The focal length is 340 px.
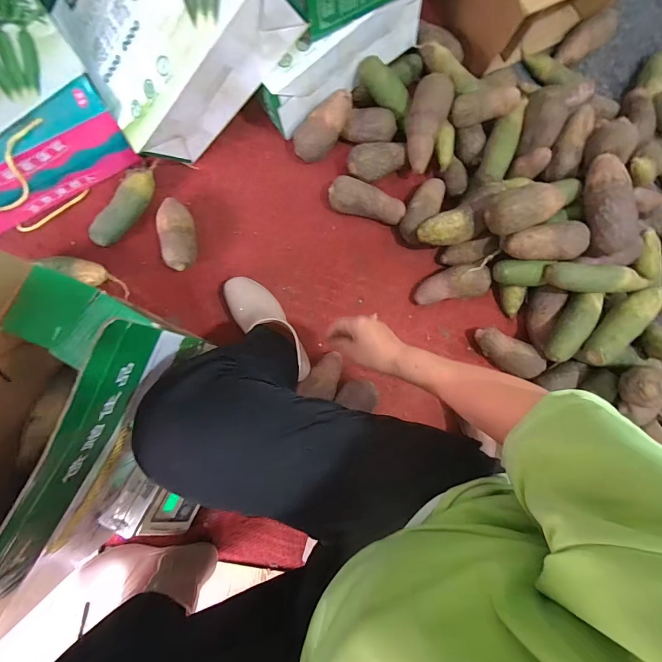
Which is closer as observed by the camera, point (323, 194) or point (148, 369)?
point (148, 369)

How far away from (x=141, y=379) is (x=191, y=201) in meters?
0.503

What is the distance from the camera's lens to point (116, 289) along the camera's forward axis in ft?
2.121

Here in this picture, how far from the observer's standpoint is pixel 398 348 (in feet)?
1.355

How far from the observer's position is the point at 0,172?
1.941ft

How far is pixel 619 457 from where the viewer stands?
0.648 feet

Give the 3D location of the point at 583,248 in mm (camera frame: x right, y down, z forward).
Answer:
(491, -160, 651)

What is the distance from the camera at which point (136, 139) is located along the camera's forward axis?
0.606 meters

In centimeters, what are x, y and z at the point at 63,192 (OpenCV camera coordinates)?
(-52.8, -27.4, 66.8)

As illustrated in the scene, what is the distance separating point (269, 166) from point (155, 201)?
0.254 metres

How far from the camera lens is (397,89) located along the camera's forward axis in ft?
2.364

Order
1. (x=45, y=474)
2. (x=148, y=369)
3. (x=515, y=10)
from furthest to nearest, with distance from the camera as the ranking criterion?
(x=515, y=10) > (x=148, y=369) > (x=45, y=474)

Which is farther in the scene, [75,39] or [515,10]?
[515,10]

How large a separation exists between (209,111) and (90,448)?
0.608 m

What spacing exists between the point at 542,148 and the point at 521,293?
29.6cm

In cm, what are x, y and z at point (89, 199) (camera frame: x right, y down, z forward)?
(-50.1, -27.3, 70.3)

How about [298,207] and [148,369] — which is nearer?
[148,369]

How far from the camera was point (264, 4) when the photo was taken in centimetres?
48.9

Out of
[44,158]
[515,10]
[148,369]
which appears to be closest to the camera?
[148,369]

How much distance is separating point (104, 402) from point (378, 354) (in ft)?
0.954

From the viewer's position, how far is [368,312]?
74.9 cm

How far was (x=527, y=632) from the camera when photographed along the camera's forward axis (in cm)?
16.0

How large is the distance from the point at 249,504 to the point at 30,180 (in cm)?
69.6
